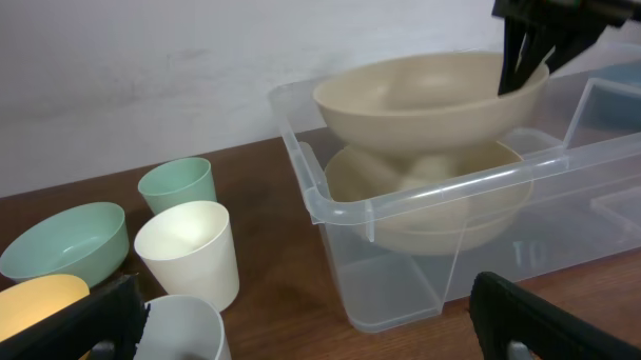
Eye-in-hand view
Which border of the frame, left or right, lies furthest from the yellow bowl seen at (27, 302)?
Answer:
right
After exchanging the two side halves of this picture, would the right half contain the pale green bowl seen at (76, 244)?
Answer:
yes
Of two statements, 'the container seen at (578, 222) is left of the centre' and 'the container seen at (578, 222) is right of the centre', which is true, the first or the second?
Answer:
the second
